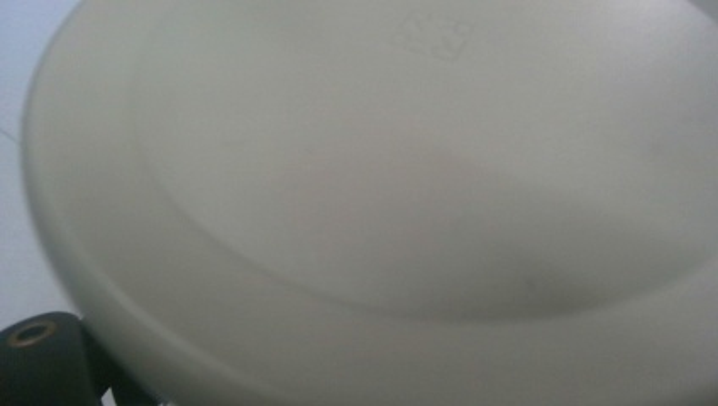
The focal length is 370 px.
Question: Give me the depth of the surface at (39,283).
A: 6 inches
B: 3 inches
Answer: A

Question: Give the depth of the surface at (39,254) relative to the camera.
A: 13 inches
B: 55 inches
C: 6 inches
D: 26 inches
Answer: C

Question: When you look at this photo, can you tell me which of the two, the surface at (27,19) or the surface at (33,295), is positioned farther away from the camera that took it?
A: the surface at (27,19)
B: the surface at (33,295)
Answer: A

Question: Is the surface at (60,293) out past 10 inches from the camera?
A: Yes
B: No
Answer: B

Question: Between the surface at (27,19) and the surface at (39,283), how far is it?
A: 8 inches
B: 18 inches
Answer: A

